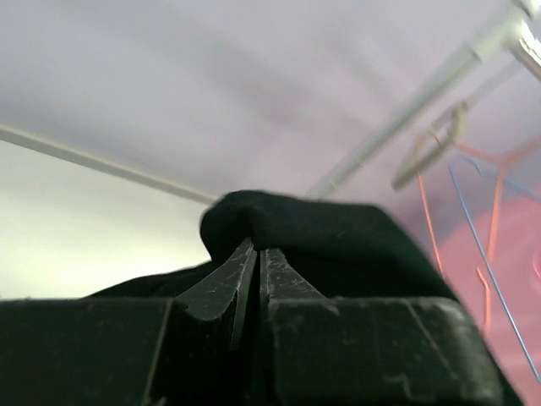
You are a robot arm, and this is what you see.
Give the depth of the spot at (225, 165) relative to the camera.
approx. 64.1 cm
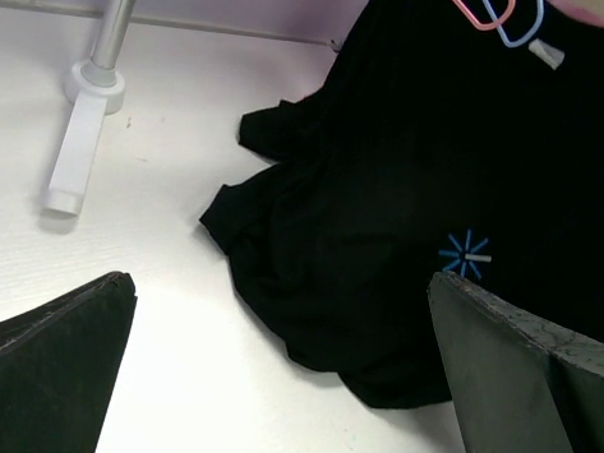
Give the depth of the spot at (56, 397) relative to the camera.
approx. 10.3 cm
